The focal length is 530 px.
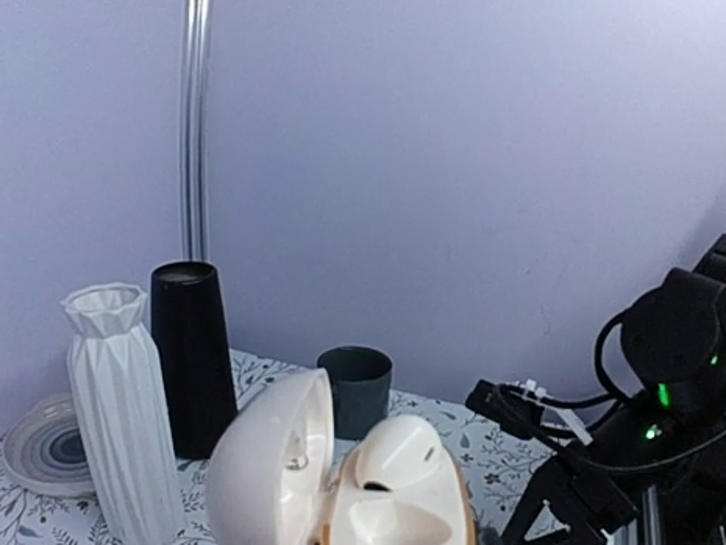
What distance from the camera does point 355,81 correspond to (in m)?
0.702

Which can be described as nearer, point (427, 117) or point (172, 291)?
point (172, 291)

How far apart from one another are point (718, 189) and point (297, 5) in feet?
2.051

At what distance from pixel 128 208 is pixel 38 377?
0.275 metres

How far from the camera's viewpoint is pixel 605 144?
1.957ft

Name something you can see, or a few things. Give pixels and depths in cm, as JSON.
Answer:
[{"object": "case", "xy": [400, 537], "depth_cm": 7.4}]

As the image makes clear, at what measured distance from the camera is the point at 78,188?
63.9cm

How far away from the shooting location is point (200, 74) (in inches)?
30.85

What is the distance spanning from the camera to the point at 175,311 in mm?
514

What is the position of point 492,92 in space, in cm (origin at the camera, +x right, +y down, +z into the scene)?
(16.2, -22.9, 63.6)

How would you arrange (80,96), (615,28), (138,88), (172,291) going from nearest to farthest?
(172,291), (615,28), (80,96), (138,88)

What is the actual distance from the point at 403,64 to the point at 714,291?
0.533 metres

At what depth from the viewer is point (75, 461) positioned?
1.705ft

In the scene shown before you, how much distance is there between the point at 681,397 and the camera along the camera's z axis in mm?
249

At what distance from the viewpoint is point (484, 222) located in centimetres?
68.6

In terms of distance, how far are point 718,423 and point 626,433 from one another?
65mm

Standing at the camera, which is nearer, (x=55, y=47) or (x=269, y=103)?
(x=55, y=47)

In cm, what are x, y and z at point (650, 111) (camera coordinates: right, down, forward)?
(34.7, -19.8, 56.3)
